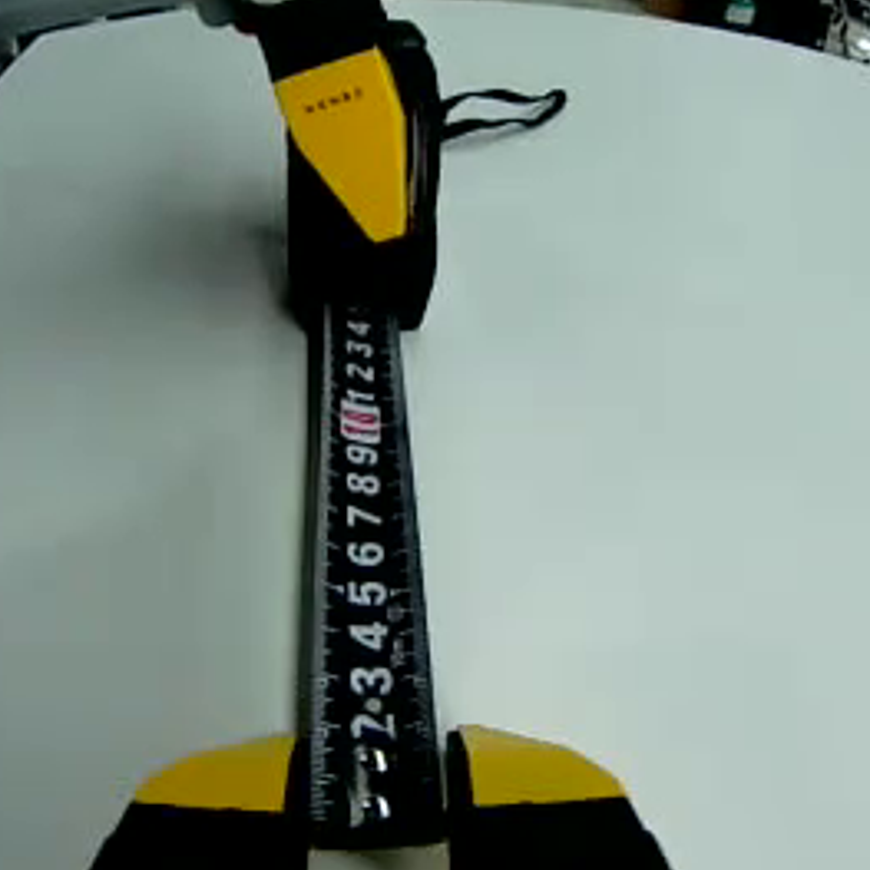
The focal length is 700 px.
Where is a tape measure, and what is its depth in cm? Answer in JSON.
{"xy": [368, 669], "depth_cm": 12.3}
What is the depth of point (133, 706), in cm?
13.0
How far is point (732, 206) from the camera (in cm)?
30.2
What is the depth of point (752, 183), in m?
0.327
